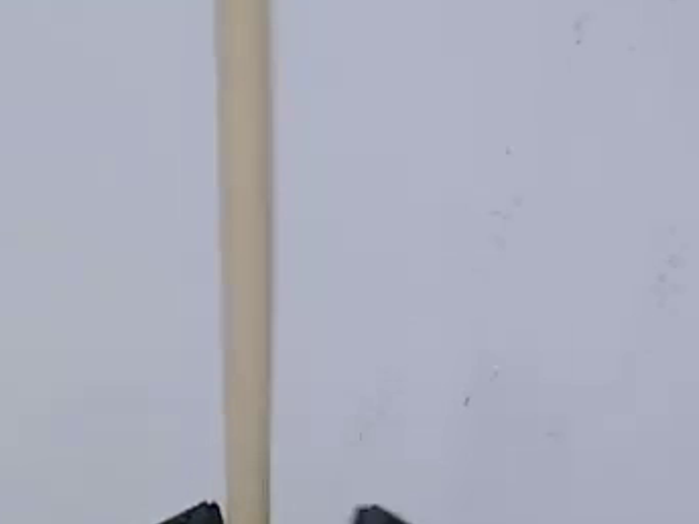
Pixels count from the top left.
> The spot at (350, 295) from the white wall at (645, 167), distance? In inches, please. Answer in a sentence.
A straight line from the spot at (350, 295) to the white wall at (645, 167) would be 4.0 inches long.
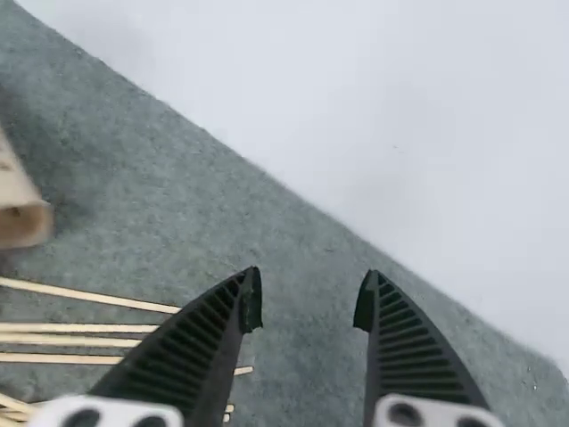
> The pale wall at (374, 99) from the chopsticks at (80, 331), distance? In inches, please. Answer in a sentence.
A straight line from the pale wall at (374, 99) to the chopsticks at (80, 331) would be 12.6 inches long.
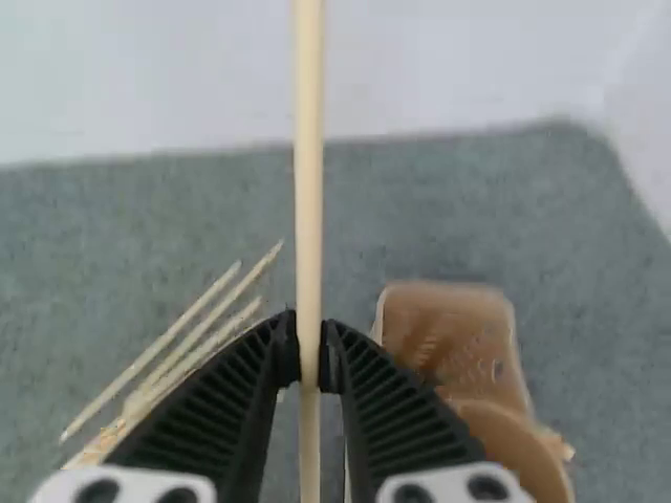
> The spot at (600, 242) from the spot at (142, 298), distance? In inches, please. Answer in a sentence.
A straight line from the spot at (600, 242) to the spot at (142, 298) would be 17.0 inches long.
